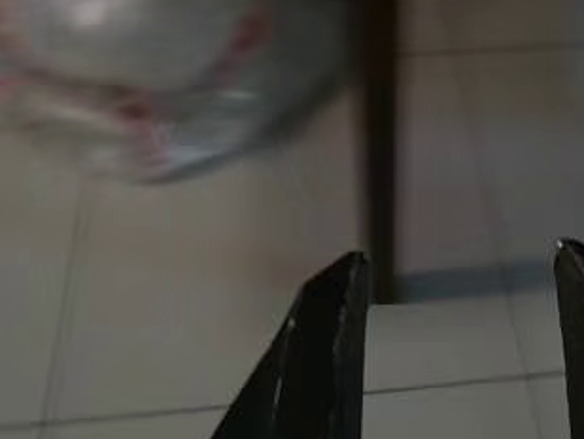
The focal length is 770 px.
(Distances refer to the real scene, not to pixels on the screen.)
> Determine the distance from pixel (335, 343) to pixel (571, 354).
3.4 cm.
> camera to pixel (133, 405) distance pls
92.4 cm.
> Give me the range from the camera to pixel (80, 426).
92.0 cm.
